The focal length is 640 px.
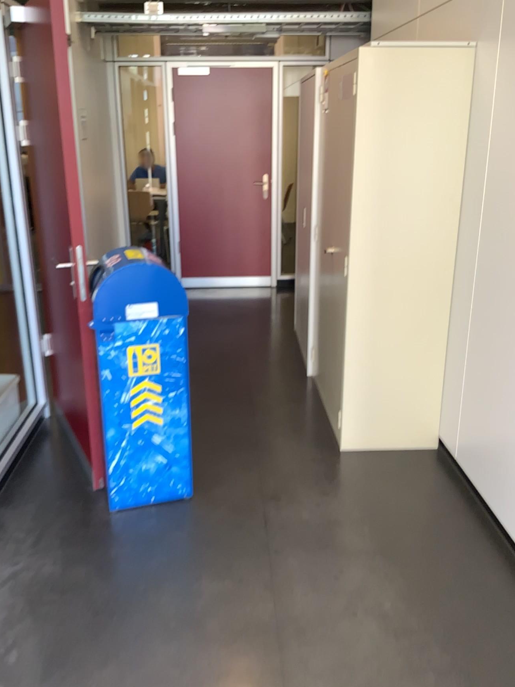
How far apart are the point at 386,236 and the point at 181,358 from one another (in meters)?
1.10

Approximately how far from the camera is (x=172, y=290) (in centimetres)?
254

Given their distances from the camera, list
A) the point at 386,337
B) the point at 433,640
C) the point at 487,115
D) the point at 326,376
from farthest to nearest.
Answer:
the point at 326,376
the point at 386,337
the point at 487,115
the point at 433,640

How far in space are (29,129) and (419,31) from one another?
6.84ft

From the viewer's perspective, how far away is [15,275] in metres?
3.25

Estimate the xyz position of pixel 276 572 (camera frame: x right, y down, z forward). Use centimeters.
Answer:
(7, 85, 241)

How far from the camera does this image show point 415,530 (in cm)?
266

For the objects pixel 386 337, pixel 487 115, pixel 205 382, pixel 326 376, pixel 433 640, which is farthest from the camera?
pixel 205 382

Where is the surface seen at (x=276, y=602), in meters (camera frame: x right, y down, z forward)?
(0.07, 0.90, 2.26)

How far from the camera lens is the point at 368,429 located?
323 centimetres

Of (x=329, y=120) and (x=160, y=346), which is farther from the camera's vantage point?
(x=329, y=120)

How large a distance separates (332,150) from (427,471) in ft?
5.18

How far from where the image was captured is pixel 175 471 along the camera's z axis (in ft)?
9.14

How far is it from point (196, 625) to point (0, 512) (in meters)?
1.11

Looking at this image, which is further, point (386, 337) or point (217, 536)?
point (386, 337)

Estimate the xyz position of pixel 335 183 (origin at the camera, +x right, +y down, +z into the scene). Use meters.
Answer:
(0.35, -0.72, 2.86)

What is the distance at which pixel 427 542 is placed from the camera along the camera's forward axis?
2588mm

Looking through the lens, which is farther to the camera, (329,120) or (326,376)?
(326,376)

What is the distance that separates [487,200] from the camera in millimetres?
2591

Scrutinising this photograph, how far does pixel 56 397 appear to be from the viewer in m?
3.20

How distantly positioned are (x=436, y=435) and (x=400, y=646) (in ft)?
4.54

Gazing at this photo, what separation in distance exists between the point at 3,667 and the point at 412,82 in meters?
2.67

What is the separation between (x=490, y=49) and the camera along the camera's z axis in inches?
96.4
